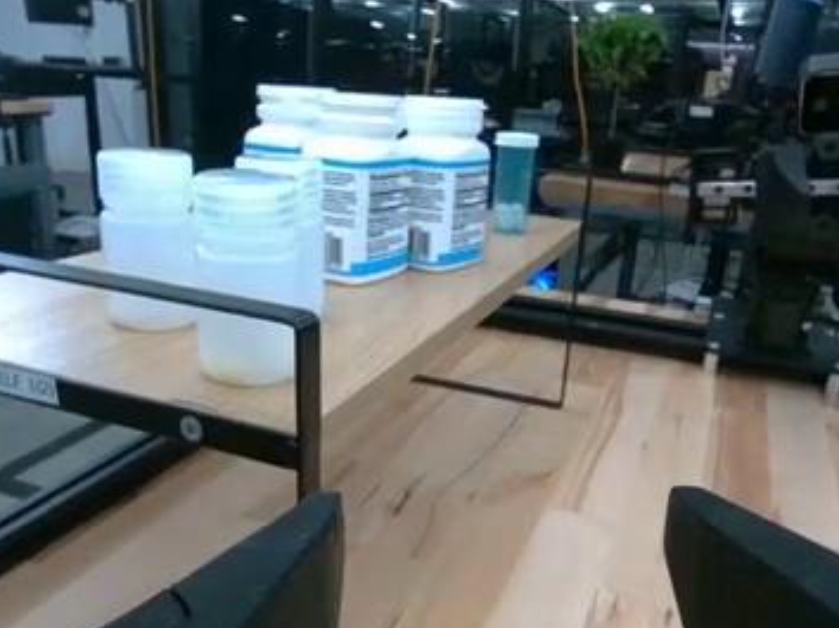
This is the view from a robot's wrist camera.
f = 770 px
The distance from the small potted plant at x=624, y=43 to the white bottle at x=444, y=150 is 2.3 meters.
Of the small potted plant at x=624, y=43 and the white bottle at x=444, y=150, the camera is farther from the small potted plant.
